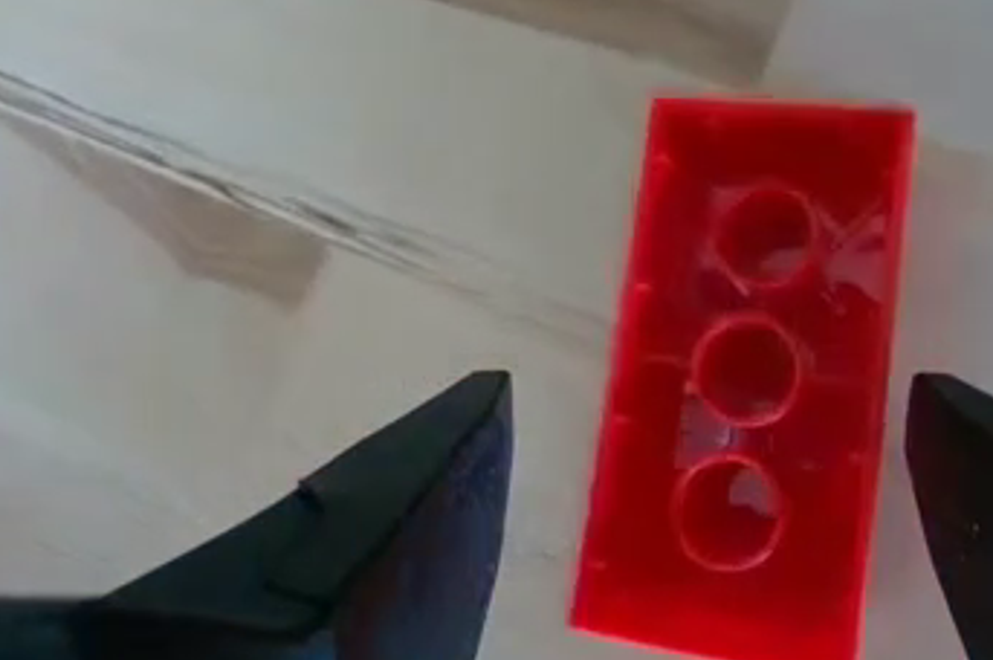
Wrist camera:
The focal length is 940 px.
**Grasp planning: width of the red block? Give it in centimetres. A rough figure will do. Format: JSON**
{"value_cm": 3}

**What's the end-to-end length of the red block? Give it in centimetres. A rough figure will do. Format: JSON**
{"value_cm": 6}

